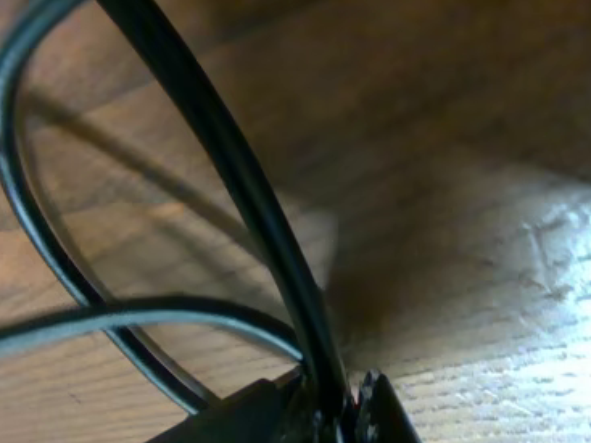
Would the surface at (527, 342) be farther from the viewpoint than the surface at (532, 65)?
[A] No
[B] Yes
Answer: B
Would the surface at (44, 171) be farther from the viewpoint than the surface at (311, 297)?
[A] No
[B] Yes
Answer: B
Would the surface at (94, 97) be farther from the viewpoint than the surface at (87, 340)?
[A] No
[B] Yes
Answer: A
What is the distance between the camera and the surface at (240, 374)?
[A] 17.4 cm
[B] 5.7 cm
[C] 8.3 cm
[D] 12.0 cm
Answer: D
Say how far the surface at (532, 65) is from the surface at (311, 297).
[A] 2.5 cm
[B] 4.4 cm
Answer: B
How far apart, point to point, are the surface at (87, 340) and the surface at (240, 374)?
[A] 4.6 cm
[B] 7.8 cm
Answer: A
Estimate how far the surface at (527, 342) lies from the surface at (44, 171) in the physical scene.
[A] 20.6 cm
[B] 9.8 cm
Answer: B
